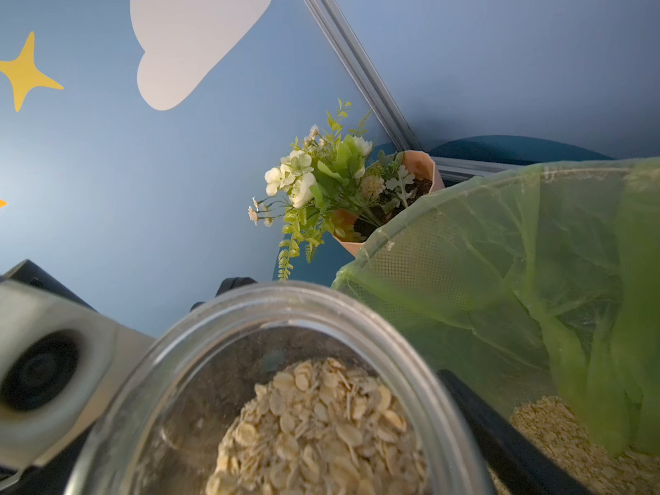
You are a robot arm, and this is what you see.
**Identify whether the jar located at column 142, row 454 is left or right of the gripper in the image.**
left

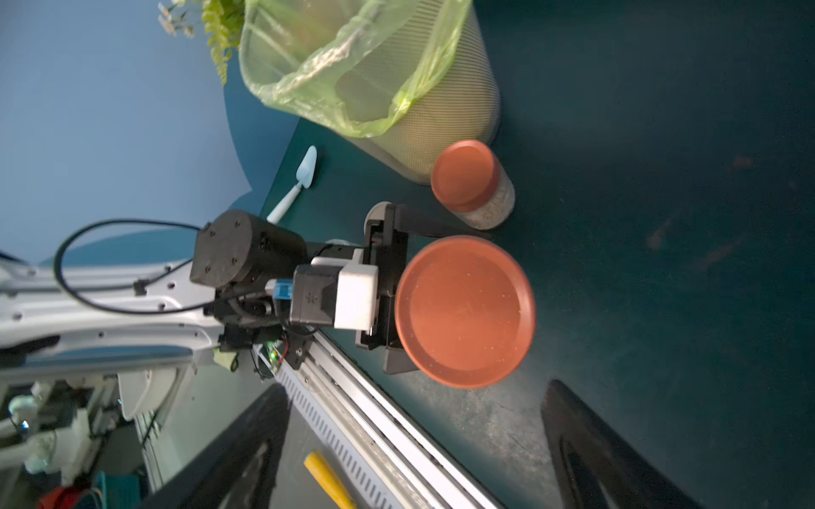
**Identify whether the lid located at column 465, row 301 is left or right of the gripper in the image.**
right

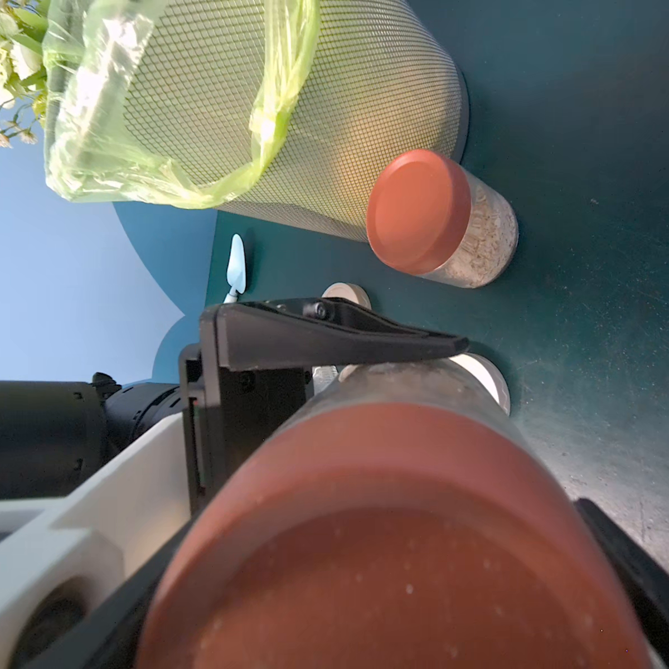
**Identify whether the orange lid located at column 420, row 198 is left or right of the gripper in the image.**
right

